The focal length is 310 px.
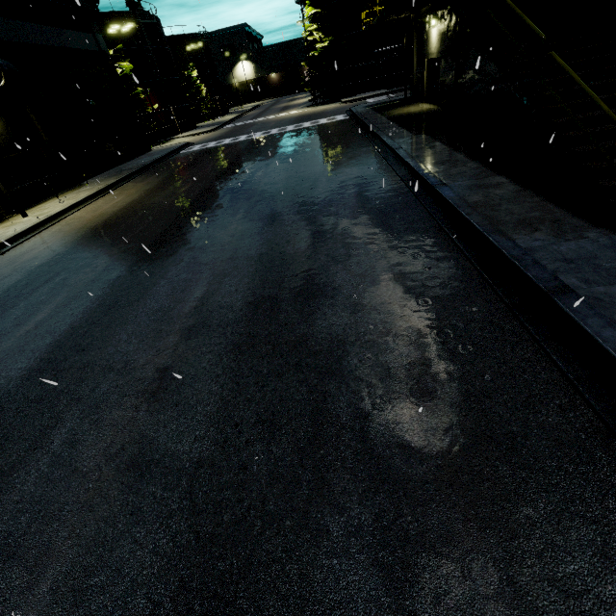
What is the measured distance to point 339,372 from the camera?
13.4 feet

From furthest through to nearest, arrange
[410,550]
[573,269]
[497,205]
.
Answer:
[497,205] → [573,269] → [410,550]

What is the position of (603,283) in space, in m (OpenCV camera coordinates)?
(3.96, -0.33, 4.12)

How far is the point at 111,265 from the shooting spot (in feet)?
28.2

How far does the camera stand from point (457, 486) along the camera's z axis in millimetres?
2787

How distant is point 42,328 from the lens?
6457 mm

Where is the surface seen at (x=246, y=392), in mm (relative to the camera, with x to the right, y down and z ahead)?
(-814, 1122, 4102)

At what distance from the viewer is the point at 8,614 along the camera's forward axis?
8.65ft

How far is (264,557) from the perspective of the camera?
8.62 ft

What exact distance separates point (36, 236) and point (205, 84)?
5757 cm

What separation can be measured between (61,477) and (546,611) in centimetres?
474

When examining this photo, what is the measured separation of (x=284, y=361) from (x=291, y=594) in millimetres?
2506

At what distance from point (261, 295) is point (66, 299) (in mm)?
5050

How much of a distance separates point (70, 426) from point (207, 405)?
193 centimetres

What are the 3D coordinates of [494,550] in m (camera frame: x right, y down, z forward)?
(1.45, 1.89, 2.40)

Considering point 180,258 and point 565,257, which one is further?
point 180,258

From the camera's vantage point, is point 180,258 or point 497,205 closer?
point 497,205

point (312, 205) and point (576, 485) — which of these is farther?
point (312, 205)

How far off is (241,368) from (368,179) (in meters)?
8.63

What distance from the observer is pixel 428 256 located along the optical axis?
19.5ft

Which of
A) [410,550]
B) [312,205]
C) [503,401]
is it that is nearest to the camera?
[410,550]

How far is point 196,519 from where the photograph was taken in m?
2.96

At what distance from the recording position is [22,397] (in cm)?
485
